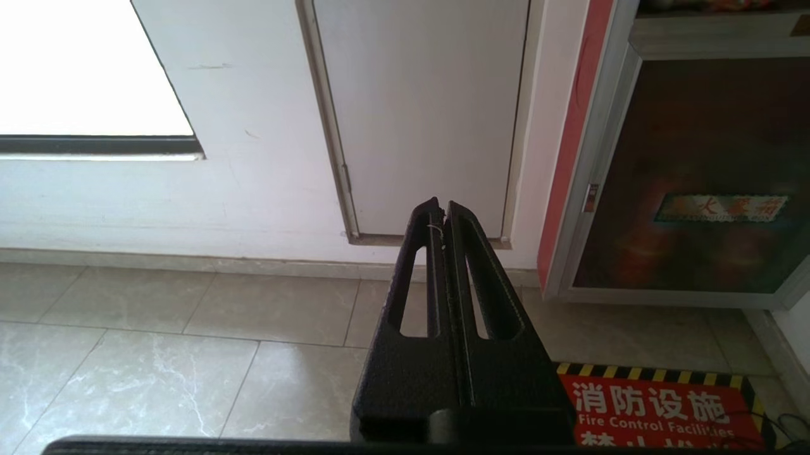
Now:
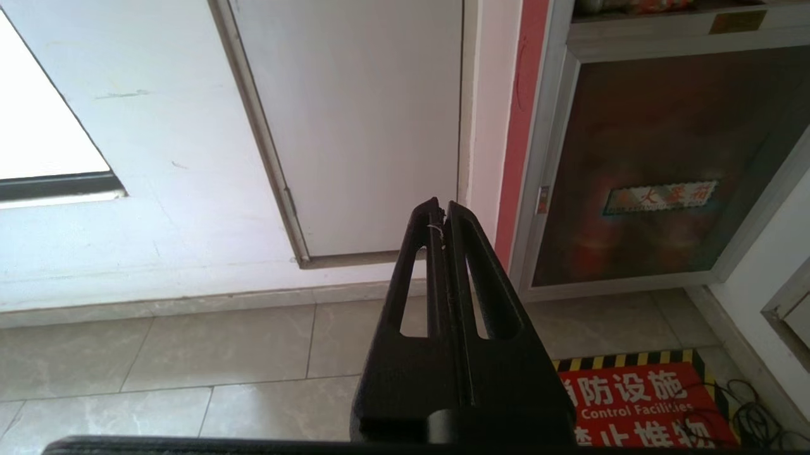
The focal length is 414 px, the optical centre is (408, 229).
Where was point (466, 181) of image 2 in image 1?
[517, 172]
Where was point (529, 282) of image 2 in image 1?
[570, 281]
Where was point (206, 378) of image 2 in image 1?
[255, 333]
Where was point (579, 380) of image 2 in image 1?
[612, 388]
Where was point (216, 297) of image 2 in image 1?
[271, 262]
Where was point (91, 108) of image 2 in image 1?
[184, 77]
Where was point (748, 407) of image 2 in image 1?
[799, 444]
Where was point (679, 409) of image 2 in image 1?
[718, 433]
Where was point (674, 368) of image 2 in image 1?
[719, 391]
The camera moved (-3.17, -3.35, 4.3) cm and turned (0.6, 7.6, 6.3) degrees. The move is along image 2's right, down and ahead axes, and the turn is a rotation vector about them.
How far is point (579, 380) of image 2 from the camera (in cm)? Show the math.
Same point in image 1: (612, 388)
Lens distortion: small
With the camera's turn undone = (612, 388) rotated by (-0.6, -7.6, -6.3) degrees = (563, 365)
Disparity in x = 563 − 579 = -16 px
Pixels from centre = 563 − 408 = 155 px
Depth = (focal length × move right − pixels from centre × move ahead) / disparity = (414 × (-3.17) − 155 × 4.3) / (-16) = (-1312.38 − 666.5) / (-16) = -1978.88 / (-16) = 123.7 cm
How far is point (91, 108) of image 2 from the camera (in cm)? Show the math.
Same point in image 1: (184, 77)
Lens distortion: small
With the camera's turn undone = (184, 77) rotated by (-0.6, -7.6, -6.3) degrees = (91, 99)
Disparity in y = 99 − 108 = -9 px, too small to triangulate
Depth by eye ≈ 98.9 cm
